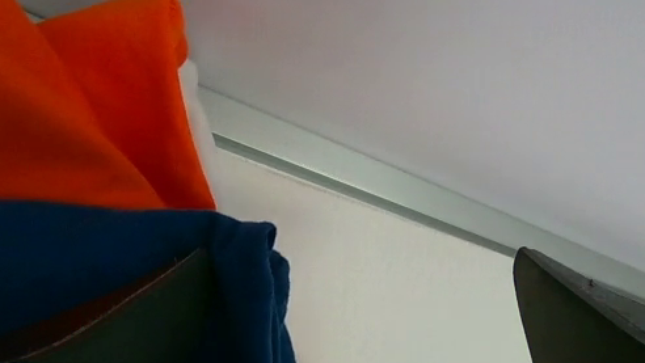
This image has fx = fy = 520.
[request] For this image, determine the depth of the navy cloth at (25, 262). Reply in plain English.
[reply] The estimated depth of the navy cloth from the camera is 0.127 metres.
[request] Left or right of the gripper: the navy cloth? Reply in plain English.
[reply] Horizontally, the navy cloth is offset from the gripper to the left.
